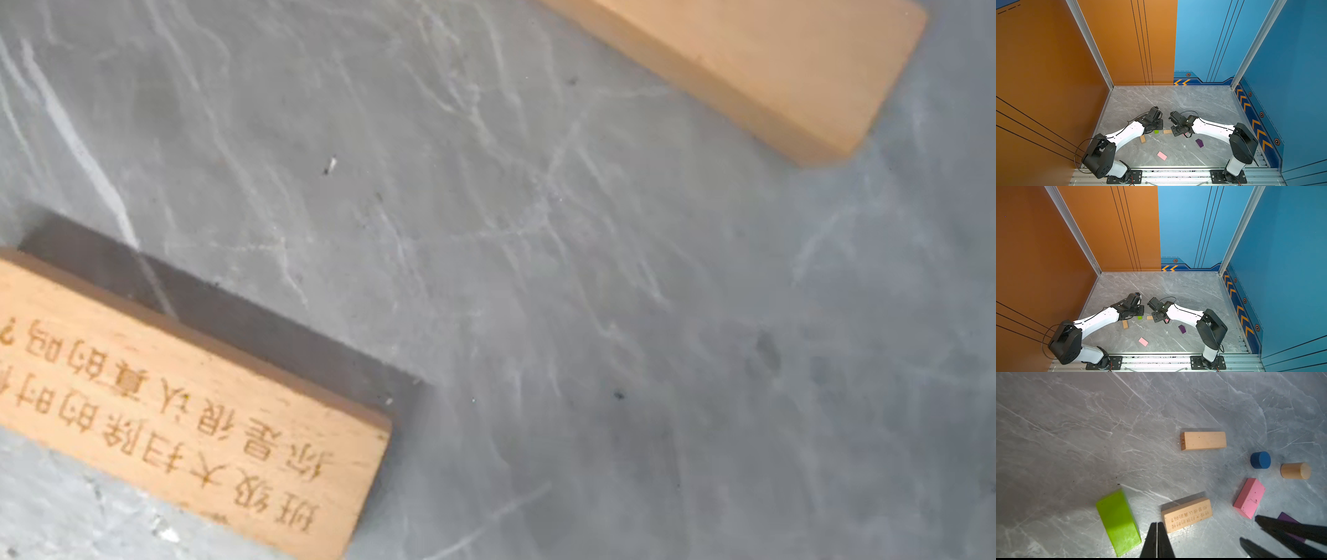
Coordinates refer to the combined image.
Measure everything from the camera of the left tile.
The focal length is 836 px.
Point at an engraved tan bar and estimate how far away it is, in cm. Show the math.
Pixel: (161, 406)
Edge pixels: (123, 481), (192, 331)
Size in the image = √((192 − 123)² + (481 − 331)²) = 165 px
Physical size ≈ 2.6 cm
Depth = focal length × physical size / size in the image = 836 × 2.6 / 165 = 13.2 cm
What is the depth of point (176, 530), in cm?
15.5
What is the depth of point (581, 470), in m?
0.151
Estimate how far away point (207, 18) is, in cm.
14.9
